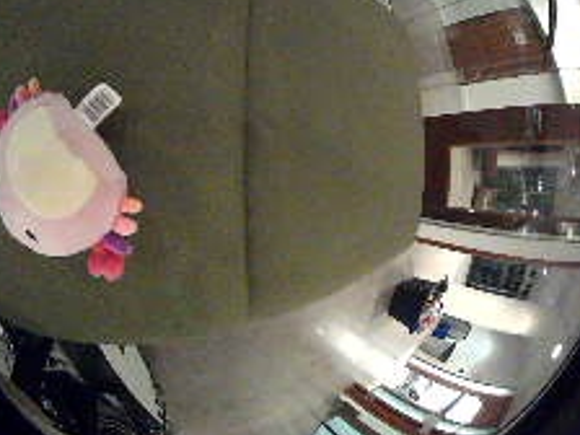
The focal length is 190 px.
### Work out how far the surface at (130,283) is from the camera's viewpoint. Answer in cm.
18.5 centimetres.

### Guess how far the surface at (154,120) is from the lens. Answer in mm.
The depth is 155 millimetres.

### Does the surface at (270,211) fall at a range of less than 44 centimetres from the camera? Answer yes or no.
Yes.

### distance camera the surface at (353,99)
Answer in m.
Approximately 0.298 metres.

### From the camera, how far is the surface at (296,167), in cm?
About 26.5 centimetres from the camera.

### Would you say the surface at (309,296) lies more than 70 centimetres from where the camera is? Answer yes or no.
No.

